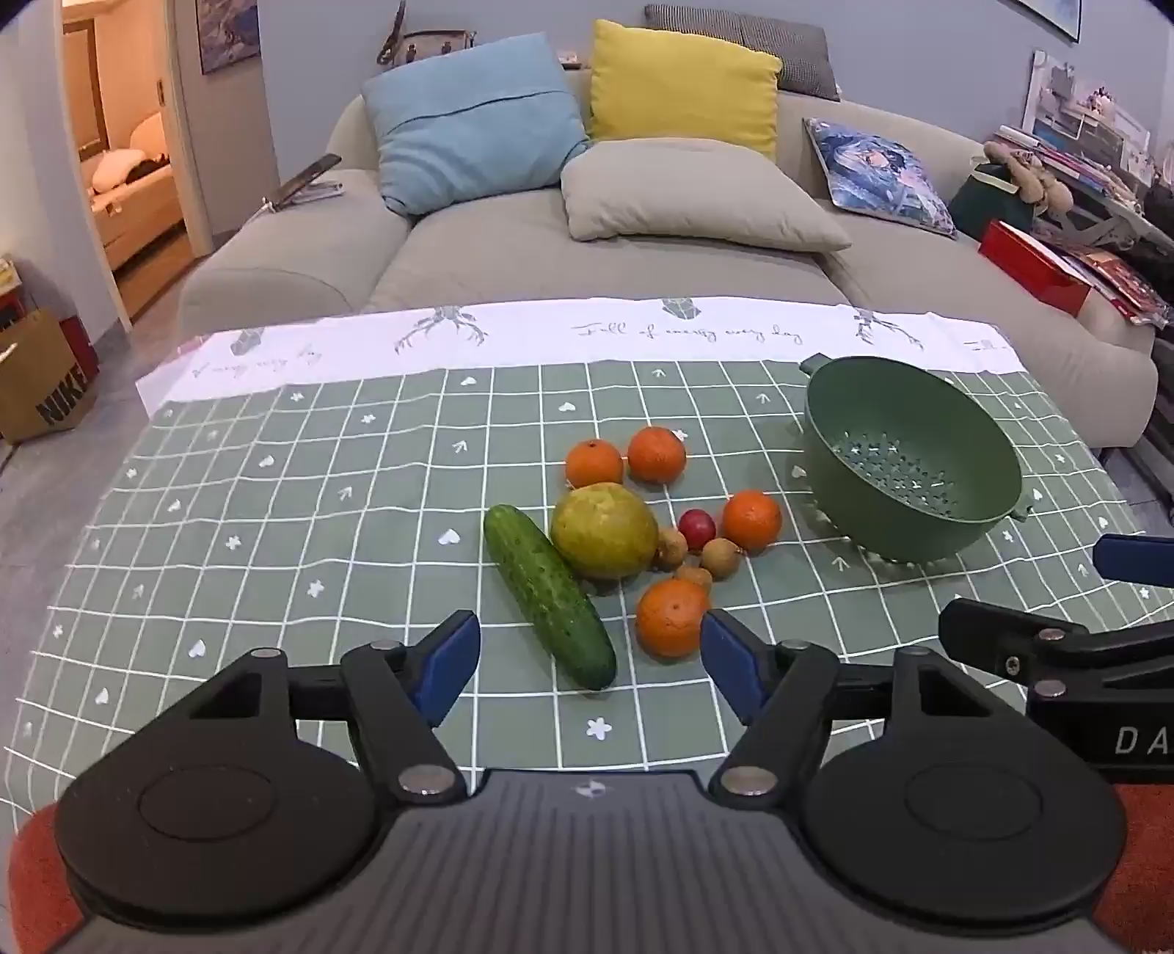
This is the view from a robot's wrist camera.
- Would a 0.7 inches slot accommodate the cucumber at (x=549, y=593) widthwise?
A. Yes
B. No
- B
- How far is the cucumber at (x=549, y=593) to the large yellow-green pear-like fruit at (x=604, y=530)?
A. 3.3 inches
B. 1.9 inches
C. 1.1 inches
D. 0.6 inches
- B
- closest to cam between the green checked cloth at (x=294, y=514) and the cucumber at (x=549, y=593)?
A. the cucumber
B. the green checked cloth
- A
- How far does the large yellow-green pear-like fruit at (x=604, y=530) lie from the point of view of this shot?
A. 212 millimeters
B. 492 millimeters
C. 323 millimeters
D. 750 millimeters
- C
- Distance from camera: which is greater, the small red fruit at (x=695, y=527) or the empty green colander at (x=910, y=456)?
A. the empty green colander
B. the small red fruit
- A
